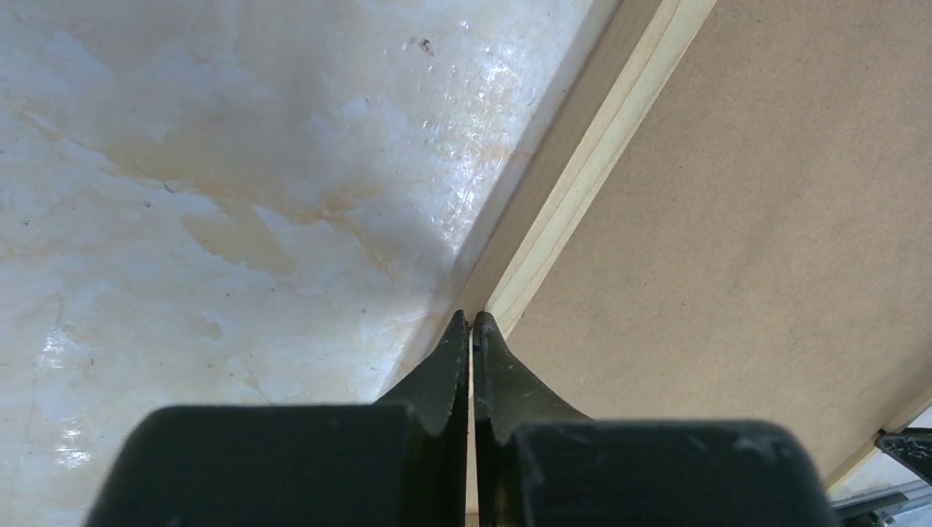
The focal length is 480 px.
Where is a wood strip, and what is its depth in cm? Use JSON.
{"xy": [652, 27], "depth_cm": 12.0}
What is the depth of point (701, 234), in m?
0.177
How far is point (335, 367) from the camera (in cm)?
15.8
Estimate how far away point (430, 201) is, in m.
0.137
